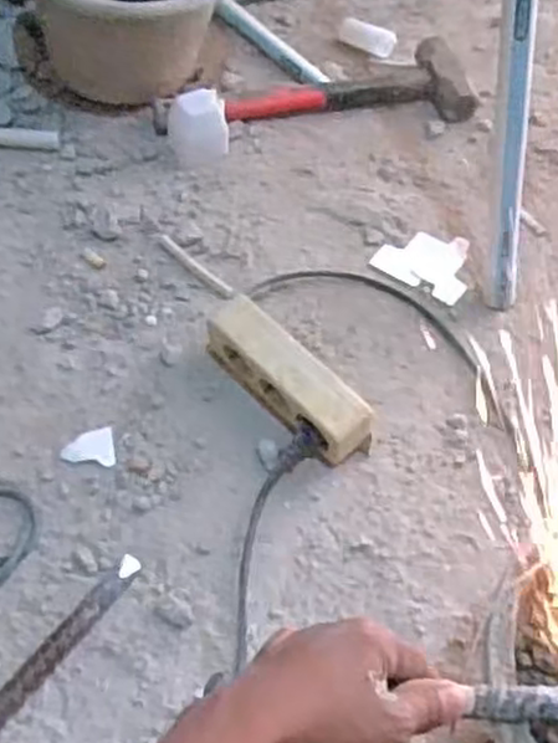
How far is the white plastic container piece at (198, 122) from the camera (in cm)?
94.6
